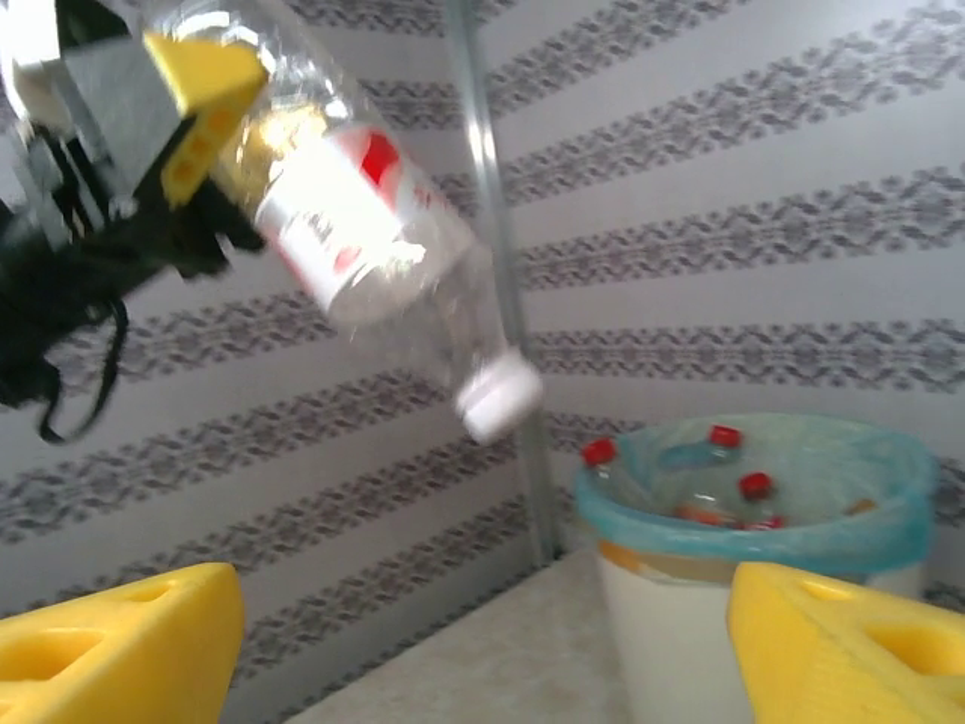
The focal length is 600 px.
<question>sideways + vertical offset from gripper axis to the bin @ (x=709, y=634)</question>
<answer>The lateral and vertical move bringing the gripper in line with the bin @ (x=709, y=634) is 16 centimeters to the right and 27 centimeters down.</answer>
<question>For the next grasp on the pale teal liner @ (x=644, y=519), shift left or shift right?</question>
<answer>Measured against the claw, the pale teal liner @ (x=644, y=519) lies right.</answer>
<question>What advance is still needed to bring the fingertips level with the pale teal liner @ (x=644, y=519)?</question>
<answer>The approach depth from the fingertips to the pale teal liner @ (x=644, y=519) is about 26 centimeters.</answer>
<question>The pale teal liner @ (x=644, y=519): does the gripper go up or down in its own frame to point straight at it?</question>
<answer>In the gripper frame, pointing straight at the pale teal liner @ (x=644, y=519) requires the gripper to move down.</answer>
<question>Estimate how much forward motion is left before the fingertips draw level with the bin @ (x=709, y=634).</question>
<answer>Only counting the approach direction, the bin @ (x=709, y=634) is forward of the fingertip plane by 22 centimeters.</answer>
